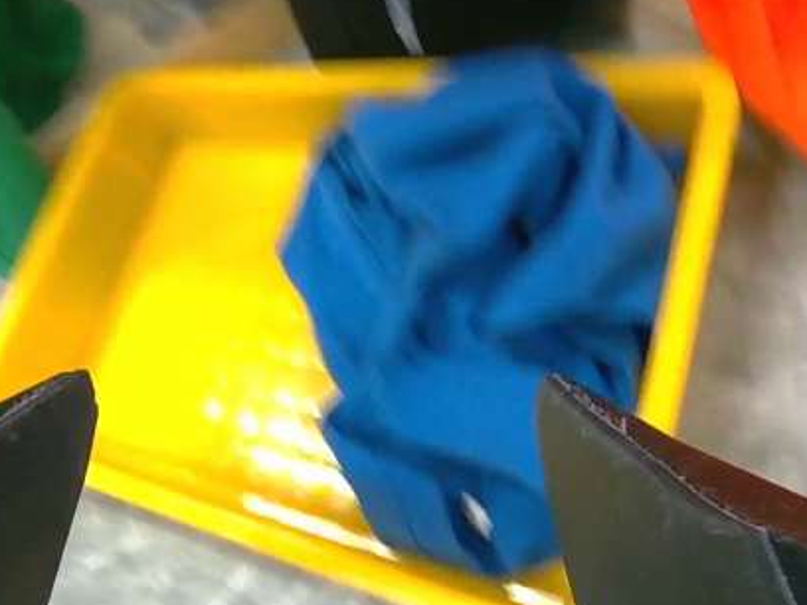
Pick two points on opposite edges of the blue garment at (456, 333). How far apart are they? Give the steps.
True size ~ 22.3 cm
Opposite edges: (406, 549), (522, 51)
Size in the image = sqrt((522 - 406)**2 + (549 - 51)**2) = 511 px
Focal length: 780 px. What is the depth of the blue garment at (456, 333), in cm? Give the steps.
Depth = focal length * true size / size in the image = 780 * 22.3 / 511 = 34.0 cm
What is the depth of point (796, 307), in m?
0.33
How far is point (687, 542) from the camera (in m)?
0.09
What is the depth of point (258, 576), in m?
0.39
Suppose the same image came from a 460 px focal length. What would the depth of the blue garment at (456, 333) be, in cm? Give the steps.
Depth = focal length * true size / size in the image = 460 * 22.3 / 511 = 20.1 cm
